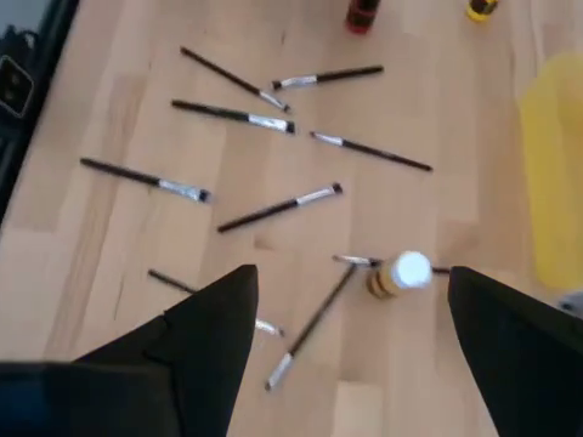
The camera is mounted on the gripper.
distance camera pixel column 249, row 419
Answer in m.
0.348m
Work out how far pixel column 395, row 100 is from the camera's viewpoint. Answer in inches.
17.6in
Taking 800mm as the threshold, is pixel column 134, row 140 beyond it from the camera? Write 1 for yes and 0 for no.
0
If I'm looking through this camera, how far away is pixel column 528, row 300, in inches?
3.1in
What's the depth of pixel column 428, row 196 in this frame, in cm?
41.7cm
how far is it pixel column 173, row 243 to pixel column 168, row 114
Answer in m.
0.140m
